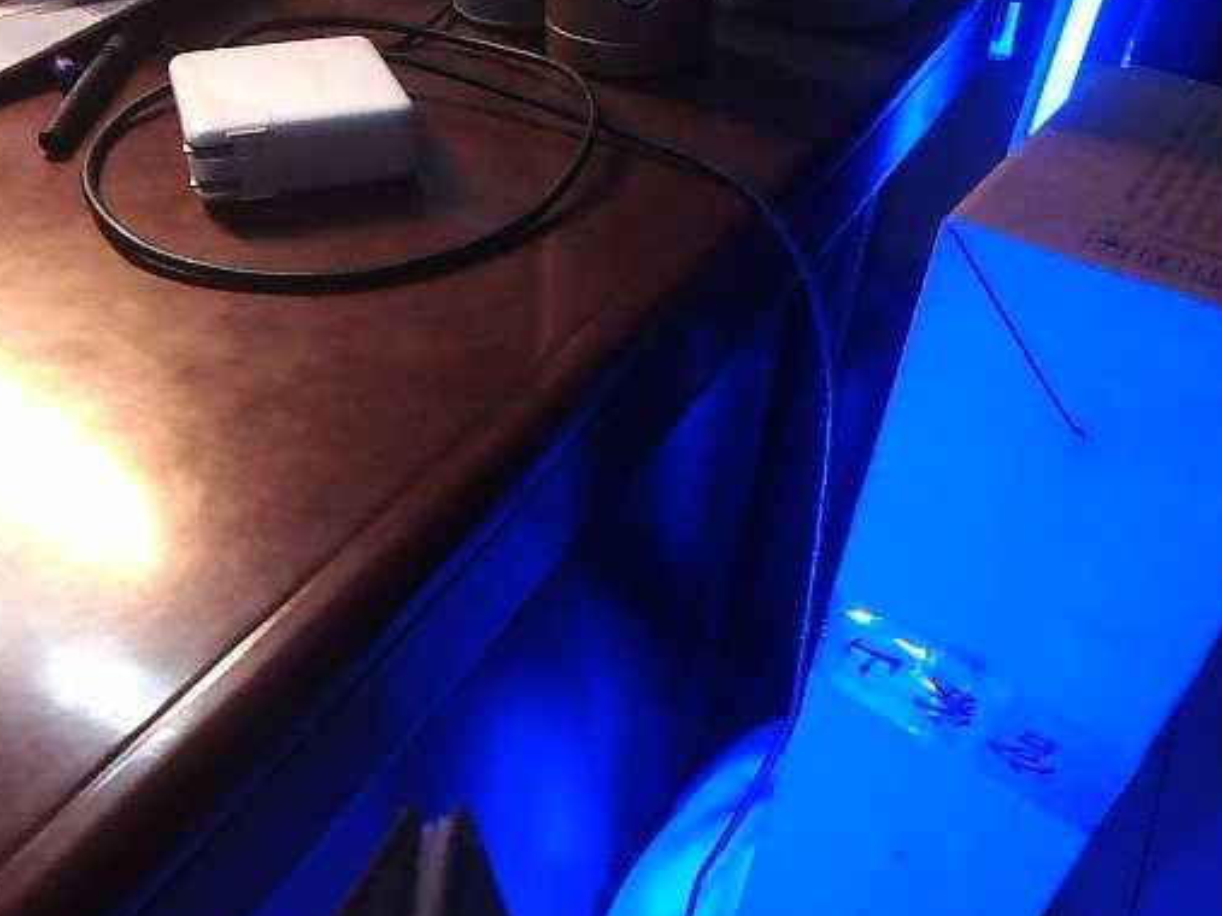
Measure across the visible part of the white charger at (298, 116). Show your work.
Real size ~ 7.7 cm
Opposite edges: (185, 129), (410, 104)
Size in pixels = sqrt((410 - 185)**2 + (129 - 104)**2) = 226 px
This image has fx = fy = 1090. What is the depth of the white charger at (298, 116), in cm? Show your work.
Depth = focal length * real size / size in pixels = 1090 * 7.7 / 226 = 37.1 cm
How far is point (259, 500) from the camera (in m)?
0.265
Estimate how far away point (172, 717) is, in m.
0.216
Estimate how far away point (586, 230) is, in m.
0.374
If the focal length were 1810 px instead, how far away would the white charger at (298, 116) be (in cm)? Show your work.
Depth = focal length * real size / size in pixels = 1810 * 7.7 / 226 = 61.7 cm
